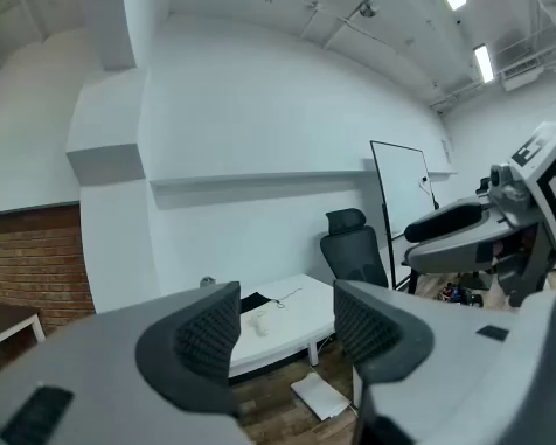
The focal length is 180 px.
Judge whether point <262, 220> lies more than 3ft away from the camera. Yes or no?
yes
What's the range from the camera to point <285, 99>, in feet? Answer in a sentence.
It's roughly 3.9ft from the lens.
Give me the range from the camera to point <415, 157>. In feet, please. Tell me briefly.
About 5.4ft.
